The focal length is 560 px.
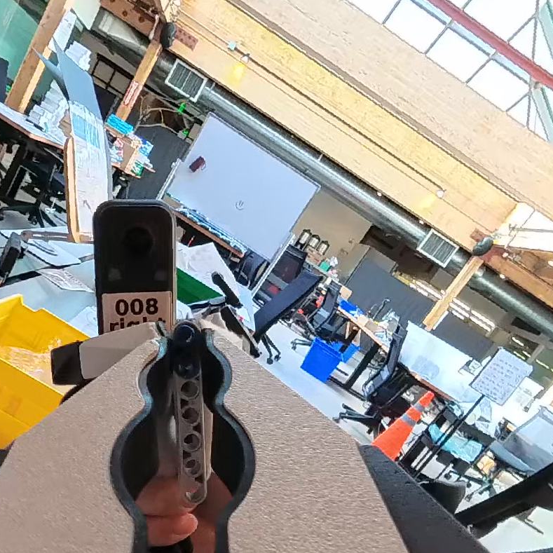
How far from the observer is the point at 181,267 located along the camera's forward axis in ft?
6.315

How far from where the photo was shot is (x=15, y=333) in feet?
2.301

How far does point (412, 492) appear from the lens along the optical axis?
0.281 ft

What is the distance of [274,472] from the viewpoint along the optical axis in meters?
0.086

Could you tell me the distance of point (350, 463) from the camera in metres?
0.090
